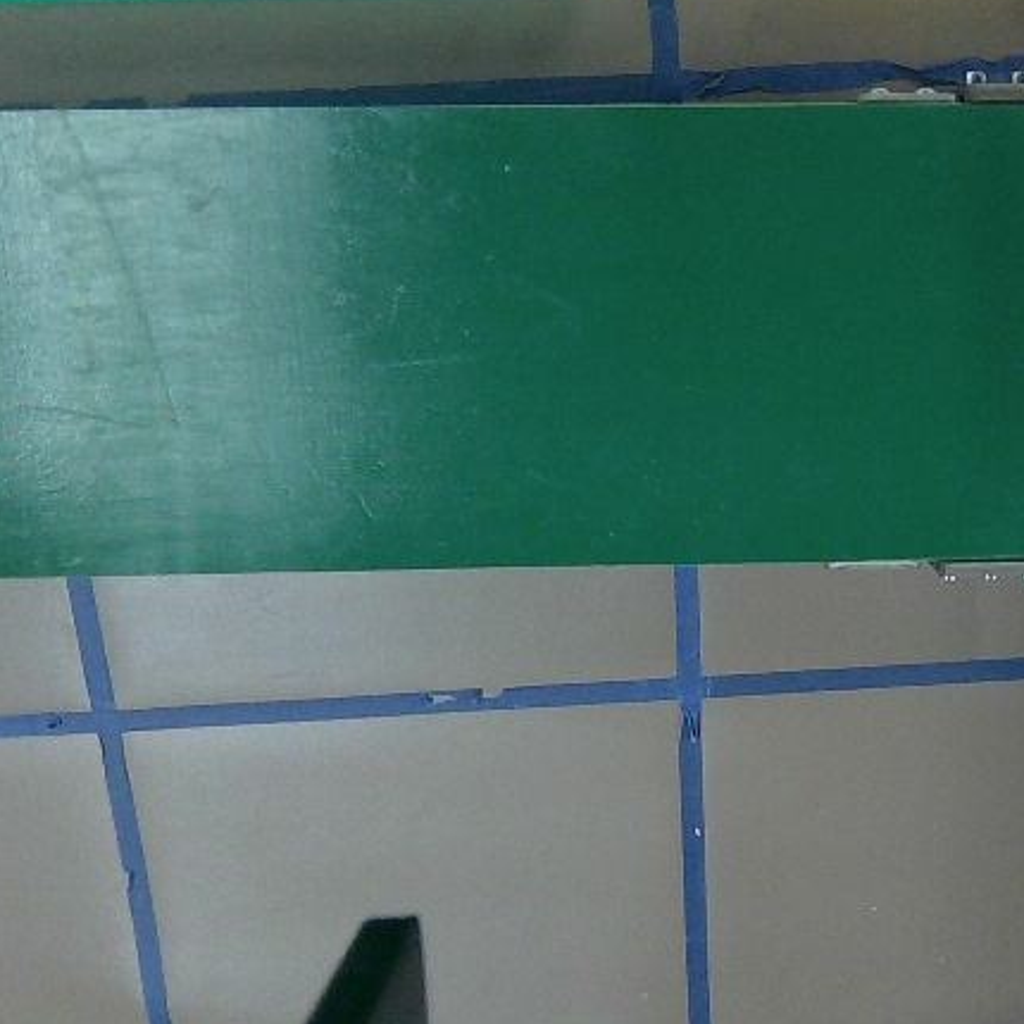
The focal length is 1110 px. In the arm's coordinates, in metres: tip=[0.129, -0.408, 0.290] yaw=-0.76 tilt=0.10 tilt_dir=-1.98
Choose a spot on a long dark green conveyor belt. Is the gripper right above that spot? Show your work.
Long dark green conveyor belt: pixel (256, 339)
Spot straight below the gripper: (685, 573)
Gap right in the image ~ -0.138 m
Gap up in the image ~ 0.083 m
Image right, in the arm's axes = (cos(yaw), sin(yaw)) = (cos(-0.76), sin(-0.76)) = (0.725, -0.689)
Image up, in the arm's axes = (-sin(yaw), cos(yaw)) = (0.689, 0.725)
Move = gap right * image right + gap up * image up = -0.138 * (0.725, -0.689) + 0.083 * (0.689, 0.725) = (-0.043, 0.155) m
Target = tip + move = (0.129, -0.408) + (-0.043, 0.155) = (0.086, -0.253) m
Distance to move = sqrt((-0.043)**2 + 0.155**2) = 0.161 m
Lined up (within 0.02 m)? 0.161 >= 0.02, so no
